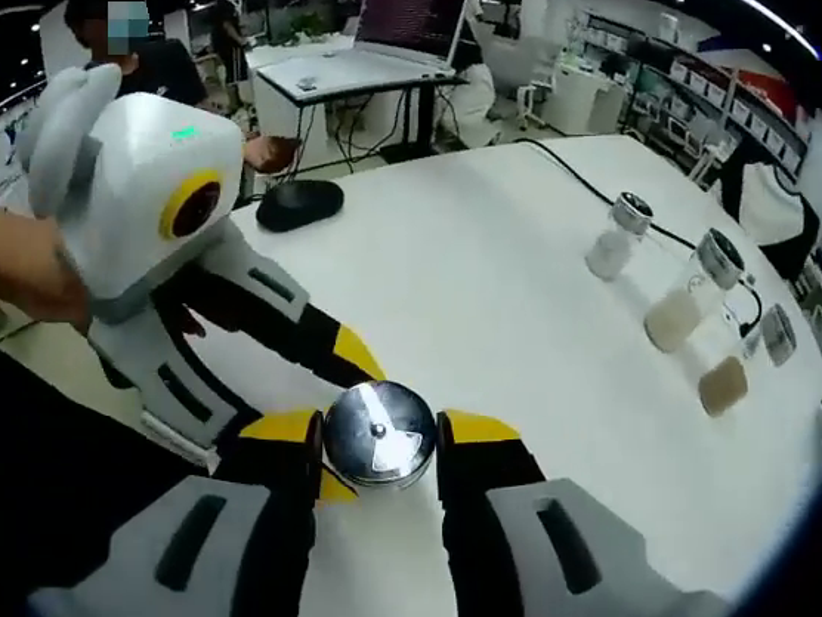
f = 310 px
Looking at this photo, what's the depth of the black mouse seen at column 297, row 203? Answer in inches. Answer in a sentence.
The distance from the camera to the black mouse seen at column 297, row 203 is 12.7 inches.
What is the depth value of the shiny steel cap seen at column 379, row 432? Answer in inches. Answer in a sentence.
The camera's distance to the shiny steel cap seen at column 379, row 432 comes out to 4.2 inches.
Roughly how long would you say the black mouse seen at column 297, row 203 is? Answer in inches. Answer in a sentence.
At its longest, the black mouse seen at column 297, row 203 measures roughly 3.9 inches.
